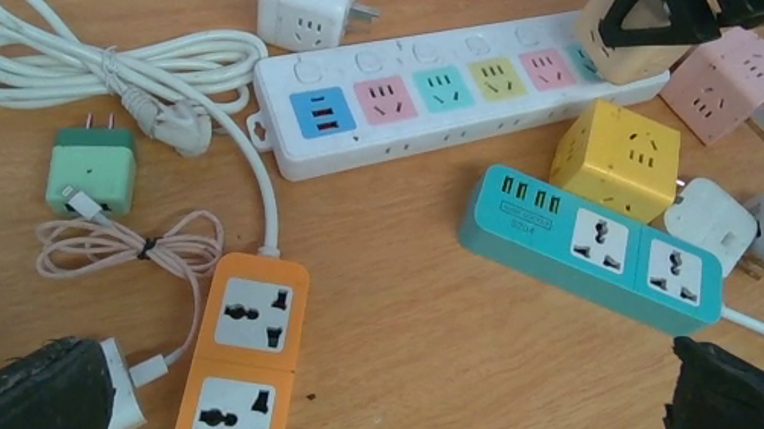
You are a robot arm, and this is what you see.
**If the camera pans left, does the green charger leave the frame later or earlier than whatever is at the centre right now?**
Later

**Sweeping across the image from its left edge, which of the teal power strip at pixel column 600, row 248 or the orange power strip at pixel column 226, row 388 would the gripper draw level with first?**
The orange power strip

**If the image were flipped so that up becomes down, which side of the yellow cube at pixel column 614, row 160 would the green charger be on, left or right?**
Left

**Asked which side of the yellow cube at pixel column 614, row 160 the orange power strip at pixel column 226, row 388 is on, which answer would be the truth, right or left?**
Left

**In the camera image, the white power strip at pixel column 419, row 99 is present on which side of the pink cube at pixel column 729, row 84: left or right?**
Left

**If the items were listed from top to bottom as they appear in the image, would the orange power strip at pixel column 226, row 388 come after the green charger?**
Yes

